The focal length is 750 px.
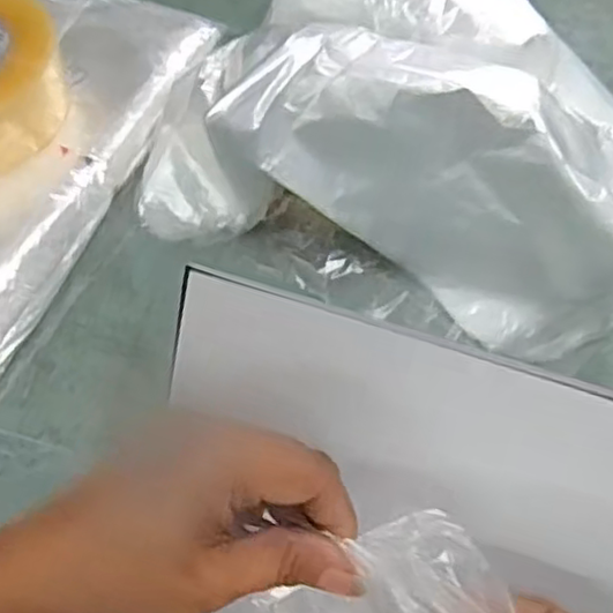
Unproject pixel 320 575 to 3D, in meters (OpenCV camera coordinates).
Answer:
(0.004, 0.091, 0.248)

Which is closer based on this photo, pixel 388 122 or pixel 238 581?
pixel 238 581

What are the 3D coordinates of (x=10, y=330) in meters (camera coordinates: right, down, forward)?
(-0.183, 0.015, 0.442)

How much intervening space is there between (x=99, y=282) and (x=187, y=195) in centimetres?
8.3

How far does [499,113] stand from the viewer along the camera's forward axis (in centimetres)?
41.7

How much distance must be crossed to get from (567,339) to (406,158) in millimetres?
146

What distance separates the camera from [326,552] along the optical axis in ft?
0.81

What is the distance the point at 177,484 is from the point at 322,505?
0.173 ft

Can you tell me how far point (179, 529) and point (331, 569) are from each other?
0.197ft

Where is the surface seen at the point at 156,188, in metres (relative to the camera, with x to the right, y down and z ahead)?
(-0.104, -0.080, 0.511)

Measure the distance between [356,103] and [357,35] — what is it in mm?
39

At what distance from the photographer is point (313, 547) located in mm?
247

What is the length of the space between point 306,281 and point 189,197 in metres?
0.10

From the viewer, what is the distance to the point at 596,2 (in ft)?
2.16

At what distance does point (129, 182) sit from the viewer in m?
0.52

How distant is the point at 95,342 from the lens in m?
0.46

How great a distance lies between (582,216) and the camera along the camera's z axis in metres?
0.43

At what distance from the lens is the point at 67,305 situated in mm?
474

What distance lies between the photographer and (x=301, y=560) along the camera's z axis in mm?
246
